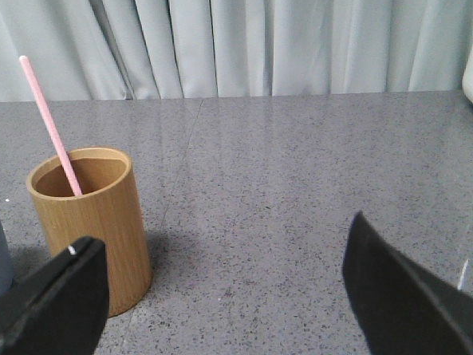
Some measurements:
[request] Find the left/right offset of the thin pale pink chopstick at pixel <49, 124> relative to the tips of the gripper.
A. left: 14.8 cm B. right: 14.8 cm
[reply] A
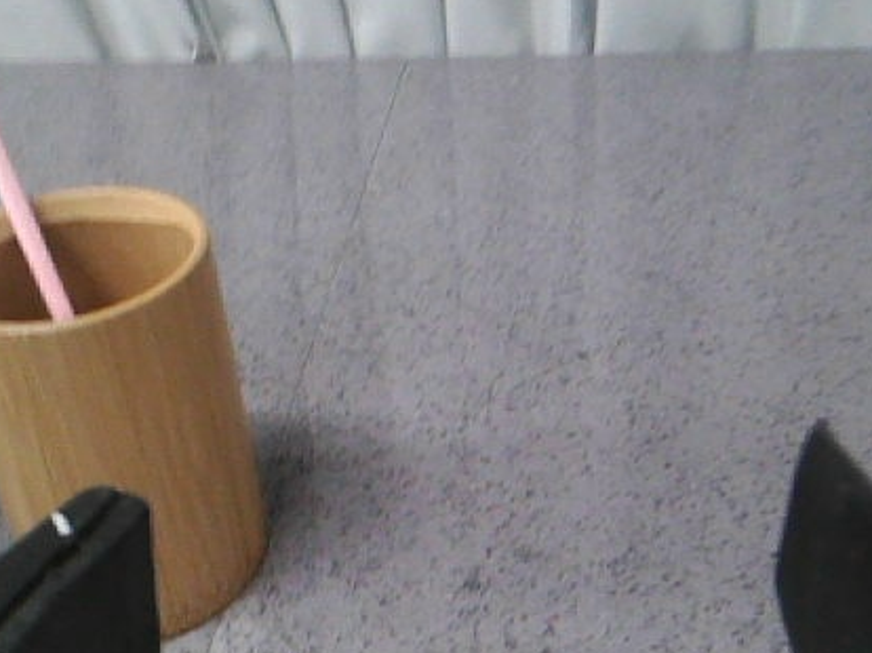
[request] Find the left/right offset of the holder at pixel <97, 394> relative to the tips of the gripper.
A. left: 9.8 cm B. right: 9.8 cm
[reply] A
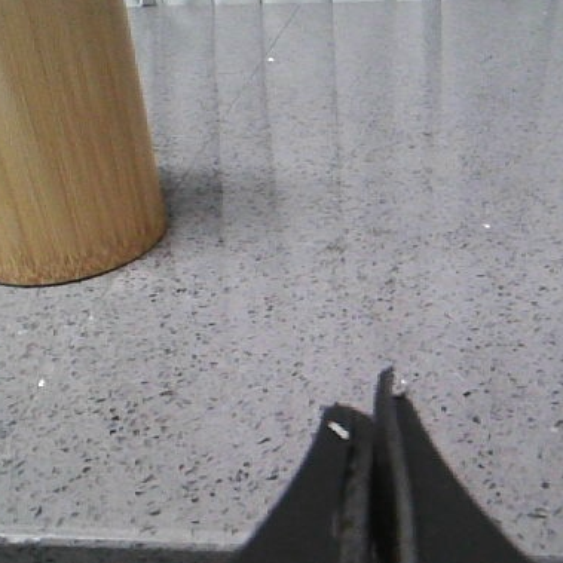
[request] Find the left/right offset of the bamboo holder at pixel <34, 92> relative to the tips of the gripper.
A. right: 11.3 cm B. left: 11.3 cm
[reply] B
